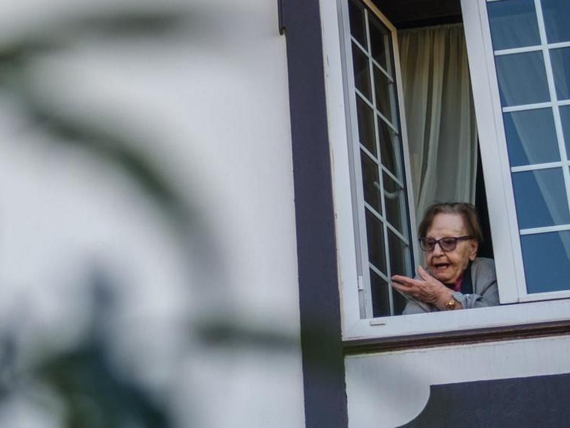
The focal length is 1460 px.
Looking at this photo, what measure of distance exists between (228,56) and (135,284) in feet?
3.49

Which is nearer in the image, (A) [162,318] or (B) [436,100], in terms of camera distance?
(A) [162,318]

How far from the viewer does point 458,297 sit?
5340 mm

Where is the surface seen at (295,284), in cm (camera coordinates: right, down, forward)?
(4, 26, 540)

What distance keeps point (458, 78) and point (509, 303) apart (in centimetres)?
149

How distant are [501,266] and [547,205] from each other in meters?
0.34

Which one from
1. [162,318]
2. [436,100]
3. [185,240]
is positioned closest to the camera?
[185,240]

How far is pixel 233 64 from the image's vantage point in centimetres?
596

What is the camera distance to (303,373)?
5197 millimetres

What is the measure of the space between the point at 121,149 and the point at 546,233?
11.8 ft

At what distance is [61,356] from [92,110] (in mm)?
1115

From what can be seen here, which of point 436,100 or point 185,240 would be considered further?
point 436,100

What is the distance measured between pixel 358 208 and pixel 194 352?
2.76 ft

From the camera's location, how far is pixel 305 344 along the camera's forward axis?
5.20 metres

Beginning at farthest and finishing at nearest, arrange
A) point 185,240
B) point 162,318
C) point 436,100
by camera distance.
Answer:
point 436,100
point 162,318
point 185,240

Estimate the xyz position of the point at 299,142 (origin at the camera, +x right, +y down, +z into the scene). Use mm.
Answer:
(55, -276, 5682)

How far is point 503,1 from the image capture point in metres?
5.97

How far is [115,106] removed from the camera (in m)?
5.96

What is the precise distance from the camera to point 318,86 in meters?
5.82

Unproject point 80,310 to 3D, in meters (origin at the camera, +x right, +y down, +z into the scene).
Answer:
(-0.77, 0.36, 5.47)

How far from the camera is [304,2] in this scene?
238 inches

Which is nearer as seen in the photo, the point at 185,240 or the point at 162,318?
the point at 185,240

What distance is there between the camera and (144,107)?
5.93 meters
